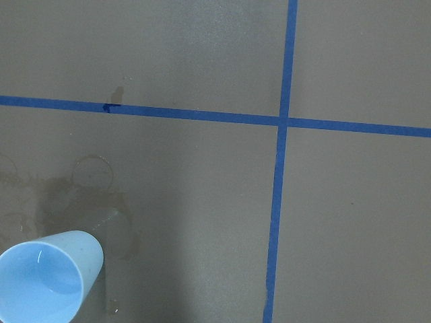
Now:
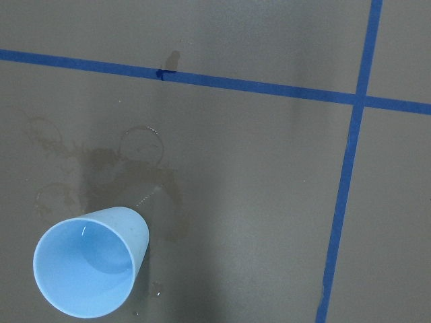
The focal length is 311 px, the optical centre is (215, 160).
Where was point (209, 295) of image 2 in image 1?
[163, 307]
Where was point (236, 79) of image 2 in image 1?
[175, 108]
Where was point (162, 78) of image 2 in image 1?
[109, 111]
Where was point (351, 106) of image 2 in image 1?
[276, 127]
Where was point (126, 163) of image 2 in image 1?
[79, 190]
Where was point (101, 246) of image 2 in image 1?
[58, 269]
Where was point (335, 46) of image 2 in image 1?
[258, 76]
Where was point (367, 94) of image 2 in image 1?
[289, 116]
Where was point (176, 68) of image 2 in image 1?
[121, 101]
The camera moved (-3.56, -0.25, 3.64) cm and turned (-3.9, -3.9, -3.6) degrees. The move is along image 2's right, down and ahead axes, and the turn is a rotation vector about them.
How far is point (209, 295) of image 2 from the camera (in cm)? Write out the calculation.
Match in image 1: (163, 307)
Lens distortion: small
Without the rotation = (163, 307) rotated by (3.9, 3.9, 3.6) degrees = (178, 278)
Parallax in x = 178 - 209 = -31 px
Pixels from centre = 178 - 215 = -37 px
Depth = (focal length · move right - pixels from centre · move ahead) / parallax = (311 · (-3.56) - (-37) · 3.64) / (-31) = (-1107.16 - (-134.68)) / (-31) = -972.48 / (-31) = 31.4 cm
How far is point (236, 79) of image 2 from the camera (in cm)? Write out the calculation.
Match in image 1: (175, 108)
Lens distortion: small
Without the rotation = (175, 108) rotated by (3.9, 3.9, 3.6) degrees = (200, 85)
Parallax in x = 200 - 236 = -36 px
Pixels from centre = 200 - 215 = -15 px
Depth = (focal length · move right - pixels from centre · move ahead) / parallax = (311 · (-3.56) - (-15) · 3.64) / (-36) = (-1107.16 - (-54.6)) / (-36) = -1052.56 / (-36) = 29.2 cm
